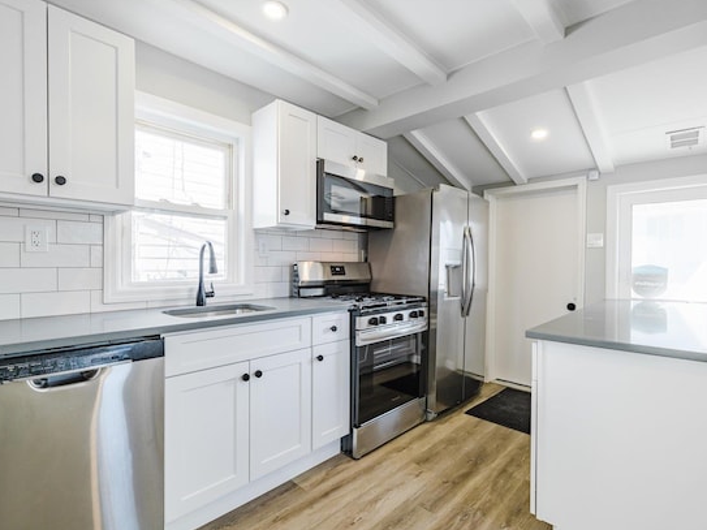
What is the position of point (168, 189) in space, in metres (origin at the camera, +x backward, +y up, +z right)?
(-2.25, 0.47, -1.15)

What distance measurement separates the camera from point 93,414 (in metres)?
1.35

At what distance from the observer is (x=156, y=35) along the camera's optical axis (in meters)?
2.02

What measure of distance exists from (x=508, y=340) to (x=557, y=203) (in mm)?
1498

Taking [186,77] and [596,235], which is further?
[596,235]

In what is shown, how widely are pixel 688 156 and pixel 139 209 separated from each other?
4164 millimetres

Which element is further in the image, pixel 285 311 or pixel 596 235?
pixel 596 235

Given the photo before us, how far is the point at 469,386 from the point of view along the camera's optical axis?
3351mm

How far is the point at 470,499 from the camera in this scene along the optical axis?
1.96m

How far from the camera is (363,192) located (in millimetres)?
2899

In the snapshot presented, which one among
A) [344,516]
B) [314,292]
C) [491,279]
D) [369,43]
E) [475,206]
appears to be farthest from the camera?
[491,279]

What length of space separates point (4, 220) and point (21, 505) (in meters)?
1.22

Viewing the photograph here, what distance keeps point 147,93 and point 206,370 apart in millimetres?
1619

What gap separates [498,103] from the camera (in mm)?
2473

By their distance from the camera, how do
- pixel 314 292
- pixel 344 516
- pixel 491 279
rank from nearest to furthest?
pixel 344 516 < pixel 314 292 < pixel 491 279

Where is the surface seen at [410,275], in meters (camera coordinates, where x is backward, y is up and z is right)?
(-3.01, -0.09, 0.47)

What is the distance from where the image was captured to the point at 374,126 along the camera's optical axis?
2915 millimetres

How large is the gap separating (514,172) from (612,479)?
2851mm

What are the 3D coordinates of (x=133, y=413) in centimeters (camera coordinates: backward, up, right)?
(-144, -60, -89)

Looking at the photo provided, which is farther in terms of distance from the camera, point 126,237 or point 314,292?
point 314,292

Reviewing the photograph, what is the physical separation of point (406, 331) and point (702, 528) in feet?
5.58

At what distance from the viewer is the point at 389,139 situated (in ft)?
11.3

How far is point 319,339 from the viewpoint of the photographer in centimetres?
220
